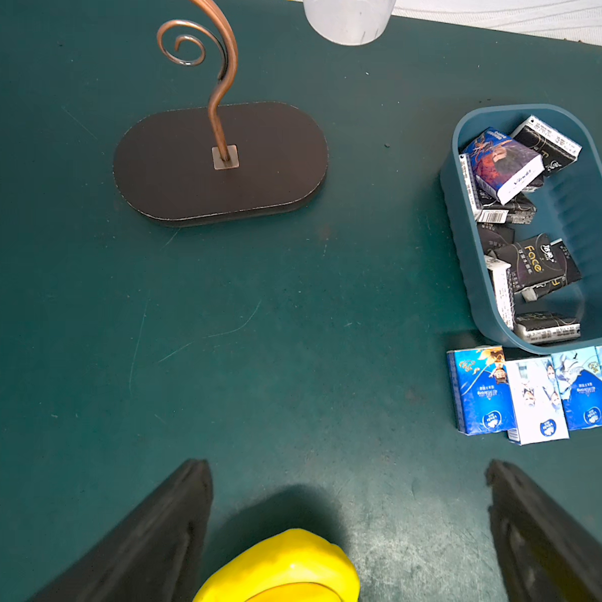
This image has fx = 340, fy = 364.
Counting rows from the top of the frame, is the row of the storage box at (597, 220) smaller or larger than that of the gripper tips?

The row number is smaller for the storage box at (597, 220).

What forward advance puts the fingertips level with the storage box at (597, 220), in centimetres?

28.0 centimetres more.

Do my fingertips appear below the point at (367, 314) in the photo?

Yes.

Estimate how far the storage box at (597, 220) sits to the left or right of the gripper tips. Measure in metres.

Something like 0.256 metres to the right.

